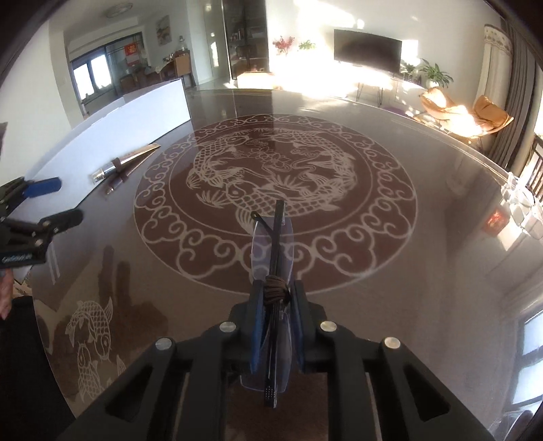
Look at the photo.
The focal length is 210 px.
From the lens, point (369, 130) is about 30cm away.
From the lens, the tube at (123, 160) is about 26cm away.
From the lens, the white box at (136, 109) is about 26cm away.
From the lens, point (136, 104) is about 25cm away.
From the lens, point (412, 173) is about 22cm away.
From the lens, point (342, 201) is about 19cm away.
